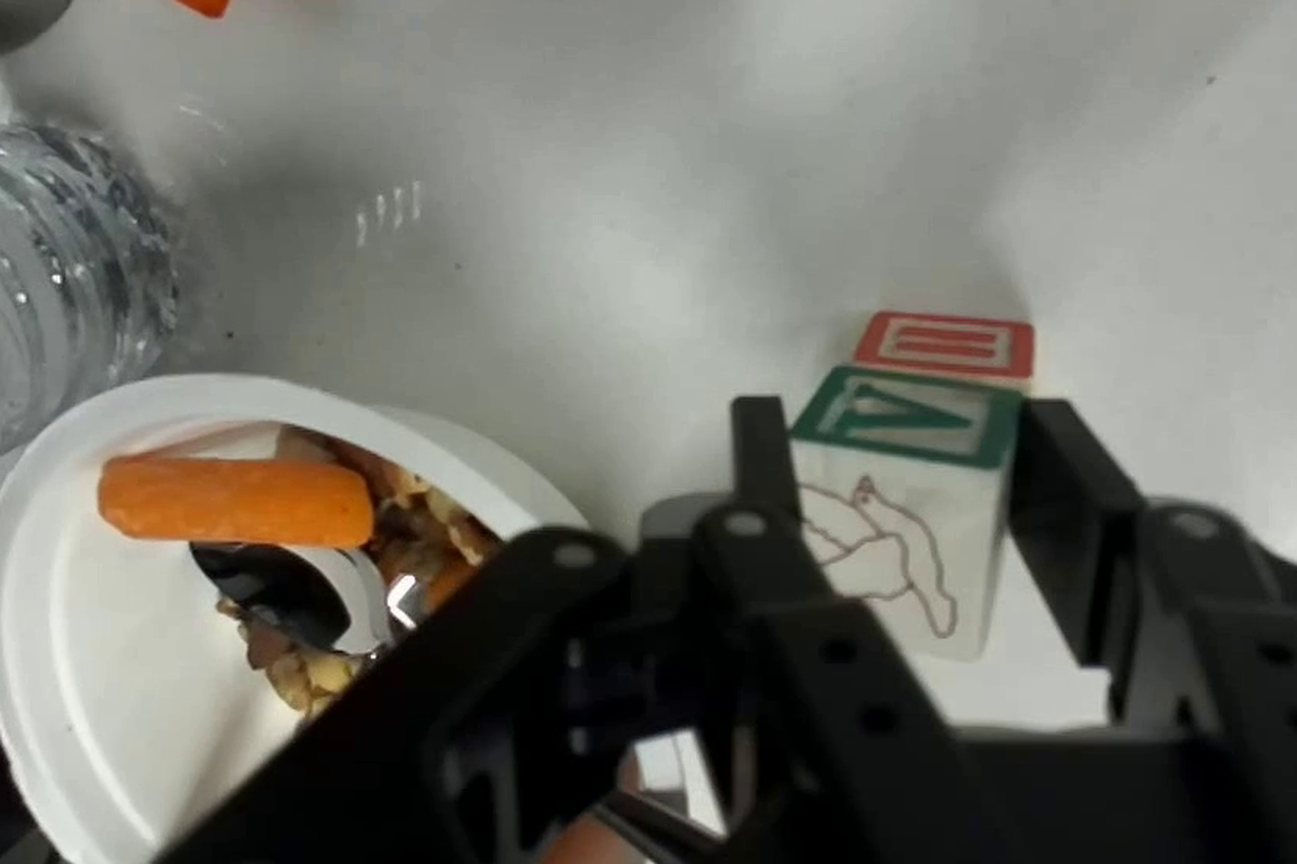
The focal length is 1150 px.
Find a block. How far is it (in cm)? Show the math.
Location: (969, 348)
Opposite edges: (864, 333), (1033, 357)
Size in the image = √((1033 - 864)² + (357 - 333)²) = 171 px
Physical size ≈ 2.9 cm
Depth = focal length · physical size / size in the image = 1150 · 2.9 / 171 = 19.5 cm
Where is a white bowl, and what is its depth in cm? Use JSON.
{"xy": [141, 720], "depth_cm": 25.9}
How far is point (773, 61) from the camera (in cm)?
20.7
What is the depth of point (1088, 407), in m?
0.209
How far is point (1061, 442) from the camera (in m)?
0.148
